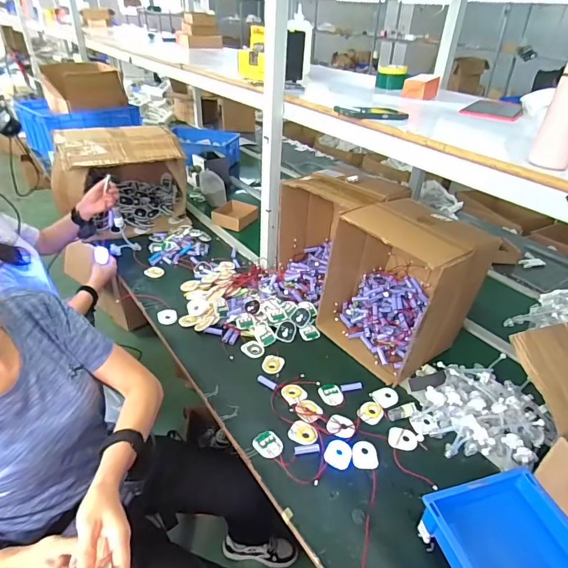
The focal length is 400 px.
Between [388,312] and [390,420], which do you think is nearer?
[390,420]

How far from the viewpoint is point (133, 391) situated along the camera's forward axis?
0.721 m

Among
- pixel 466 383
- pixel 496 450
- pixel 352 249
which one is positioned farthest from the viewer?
pixel 352 249

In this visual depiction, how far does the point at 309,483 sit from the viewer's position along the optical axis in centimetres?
74.7

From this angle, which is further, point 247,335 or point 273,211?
point 273,211

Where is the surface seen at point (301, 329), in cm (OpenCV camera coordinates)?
(5.1, 13.2, 113.3)

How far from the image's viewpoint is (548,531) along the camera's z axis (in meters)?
0.635

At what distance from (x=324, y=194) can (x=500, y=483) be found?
2.592 feet

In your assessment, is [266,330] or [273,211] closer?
[266,330]

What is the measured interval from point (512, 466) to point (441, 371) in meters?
0.254

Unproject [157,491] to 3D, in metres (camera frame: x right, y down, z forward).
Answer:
(-0.289, 0.476, 0.911)

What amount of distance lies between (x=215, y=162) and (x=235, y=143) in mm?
458

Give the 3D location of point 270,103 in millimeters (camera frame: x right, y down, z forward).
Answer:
(-34, -494, 1105)

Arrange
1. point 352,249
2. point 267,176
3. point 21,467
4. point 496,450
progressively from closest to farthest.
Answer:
point 21,467 → point 496,450 → point 352,249 → point 267,176

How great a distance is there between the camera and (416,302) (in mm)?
1090

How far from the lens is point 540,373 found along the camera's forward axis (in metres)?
0.712

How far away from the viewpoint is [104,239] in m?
1.420

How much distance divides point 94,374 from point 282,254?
29.69 inches

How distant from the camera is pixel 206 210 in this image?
6.639ft

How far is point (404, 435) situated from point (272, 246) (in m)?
0.752

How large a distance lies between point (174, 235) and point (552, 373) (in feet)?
4.311

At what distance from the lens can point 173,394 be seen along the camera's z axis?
1691 mm

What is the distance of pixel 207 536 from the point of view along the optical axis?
55.40 inches
